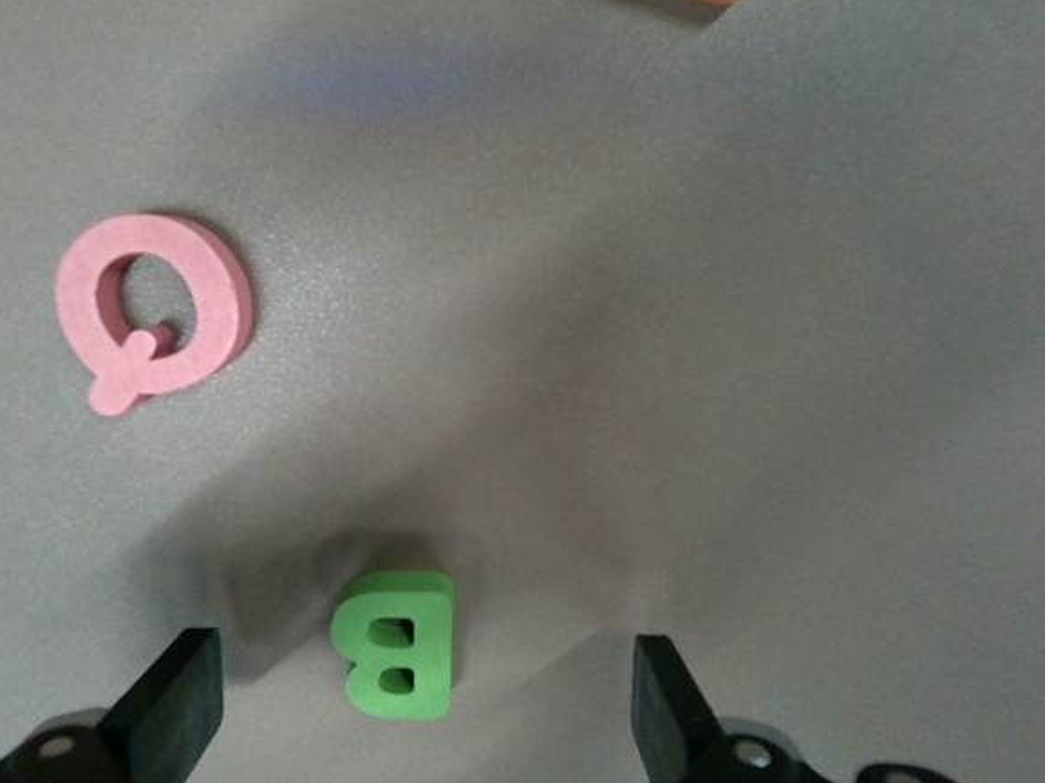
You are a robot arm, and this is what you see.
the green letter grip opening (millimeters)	24
